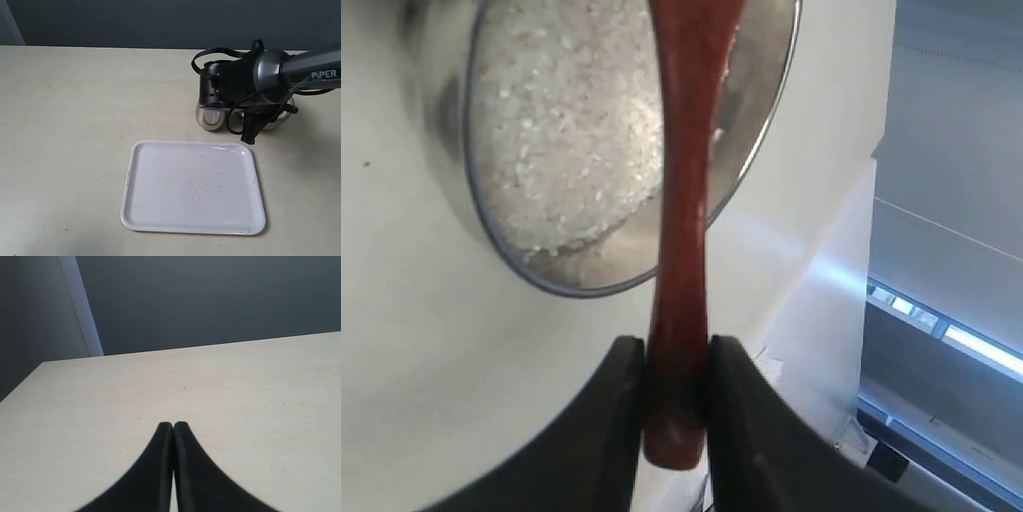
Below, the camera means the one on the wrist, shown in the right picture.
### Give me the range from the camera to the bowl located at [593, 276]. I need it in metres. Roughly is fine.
0.17

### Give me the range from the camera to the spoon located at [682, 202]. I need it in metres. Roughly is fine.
0.10

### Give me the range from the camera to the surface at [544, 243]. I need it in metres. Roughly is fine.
0.16

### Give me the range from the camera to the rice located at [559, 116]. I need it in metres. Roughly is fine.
0.16

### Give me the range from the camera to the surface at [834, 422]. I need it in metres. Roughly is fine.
1.58

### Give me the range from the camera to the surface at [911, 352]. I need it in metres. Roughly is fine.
2.50

